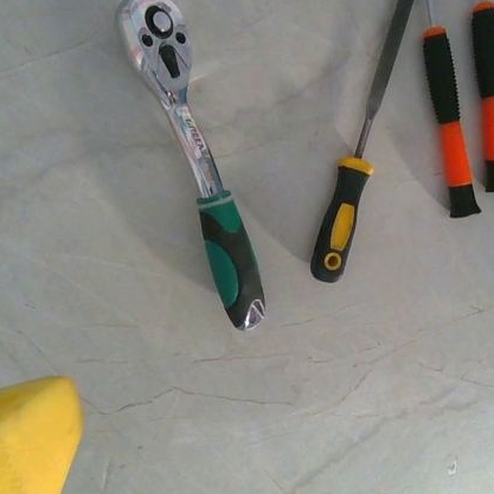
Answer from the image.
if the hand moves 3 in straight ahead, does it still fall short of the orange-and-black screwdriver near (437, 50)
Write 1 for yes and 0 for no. 1
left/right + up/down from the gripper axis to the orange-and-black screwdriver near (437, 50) Right: 6 cm, up: 5 cm.
